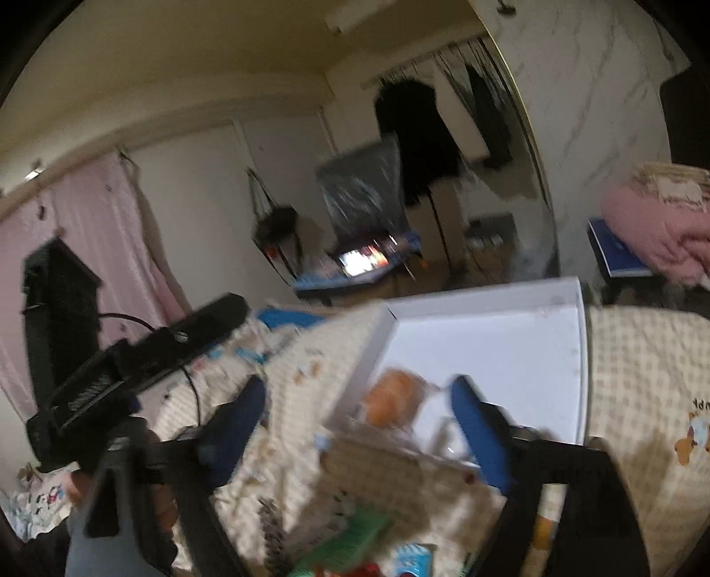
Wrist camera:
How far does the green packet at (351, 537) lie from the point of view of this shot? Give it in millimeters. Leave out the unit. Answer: 186
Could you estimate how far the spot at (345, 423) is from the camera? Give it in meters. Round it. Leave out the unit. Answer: 0.31
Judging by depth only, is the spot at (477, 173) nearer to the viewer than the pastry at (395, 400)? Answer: no
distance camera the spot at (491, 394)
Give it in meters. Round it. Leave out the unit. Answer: 0.24
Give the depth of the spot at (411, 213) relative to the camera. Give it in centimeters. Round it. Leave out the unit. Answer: 181
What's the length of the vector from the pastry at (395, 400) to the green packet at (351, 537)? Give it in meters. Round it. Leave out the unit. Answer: 0.15
